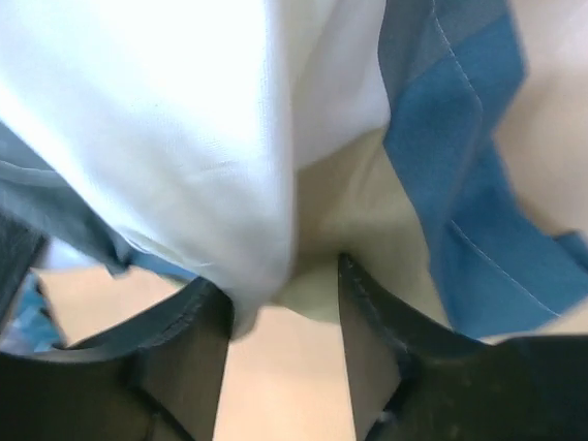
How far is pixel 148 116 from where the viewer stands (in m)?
0.094

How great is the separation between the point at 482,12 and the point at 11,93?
4.96 inches

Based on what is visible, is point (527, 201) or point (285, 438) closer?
point (527, 201)

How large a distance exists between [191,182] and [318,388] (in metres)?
0.187

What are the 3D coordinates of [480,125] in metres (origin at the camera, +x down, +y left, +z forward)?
(-0.030, -0.059, 0.125)

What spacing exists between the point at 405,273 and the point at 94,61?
116mm

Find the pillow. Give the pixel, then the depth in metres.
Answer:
(154, 97), 0.091 metres

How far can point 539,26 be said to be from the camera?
0.125m

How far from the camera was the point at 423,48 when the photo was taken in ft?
0.389

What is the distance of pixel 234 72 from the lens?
8.2cm

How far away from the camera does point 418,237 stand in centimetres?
13.8

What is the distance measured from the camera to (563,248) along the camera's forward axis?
141 mm

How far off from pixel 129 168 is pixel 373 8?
0.242 feet

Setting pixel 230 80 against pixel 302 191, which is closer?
pixel 230 80

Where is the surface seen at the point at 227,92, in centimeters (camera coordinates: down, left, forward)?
(-2.8, 1.4, 8.6)

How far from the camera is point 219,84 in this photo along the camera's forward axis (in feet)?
0.280

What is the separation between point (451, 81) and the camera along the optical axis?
12.1 cm
